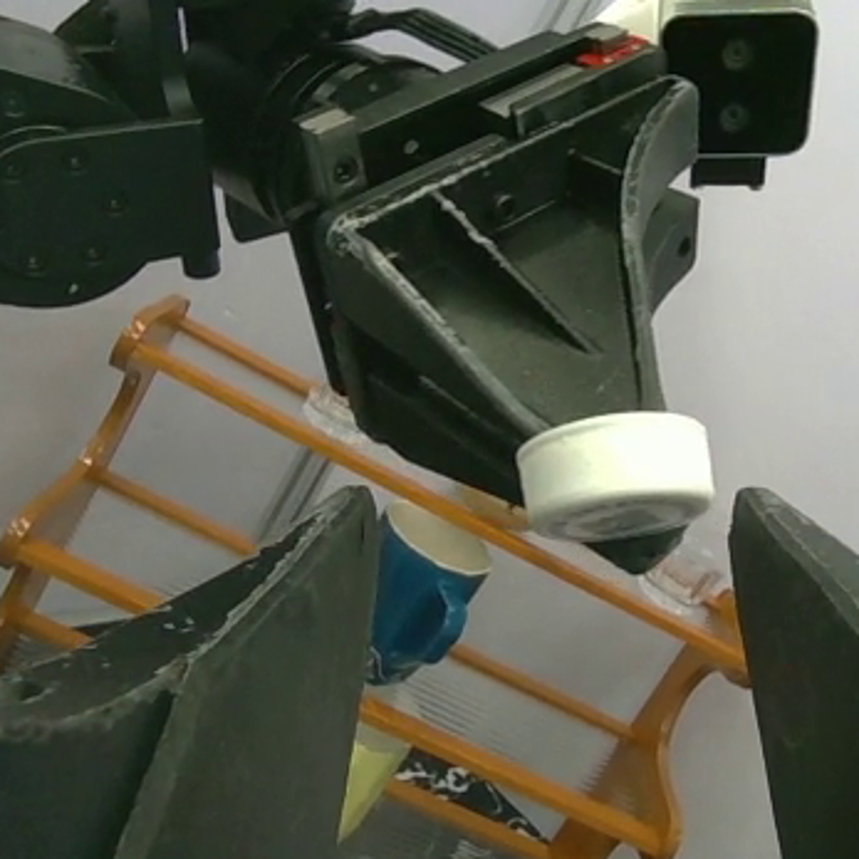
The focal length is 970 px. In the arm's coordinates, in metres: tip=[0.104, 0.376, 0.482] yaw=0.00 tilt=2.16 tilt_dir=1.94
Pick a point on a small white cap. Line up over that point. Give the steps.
Small white cap: at (622, 476)
Where the gripper would land: (545, 503)
Error right in the image ≈ 0.008 m
Error up in the image ≈ -0.005 m, after correcting for the viewing angle (in raw pixels, the point is above the landing spot)
Image right, in the arm's axes = (cos(yaw), sin(yaw)) = (cos(0.00), sin(0.00)) = (1.000, 0.000)
Image up, in the arm's axes = (-sin(yaw), cos(yaw)) = (0.000, 1.000)
Move = error right × image right + error up × image up = 0.008 × (1.000, 0.000) + (-0.005) × (0.000, 1.000) = (0.008, -0.005) m
Target = tip + move = (0.104, 0.376) + (0.008, -0.005) = (0.112, 0.371) m
Distance to move = √(0.008² + (-0.005)²) = 0.009 m
Lined up already (within 0.02 m)? 0.009 < 0.02, so yes
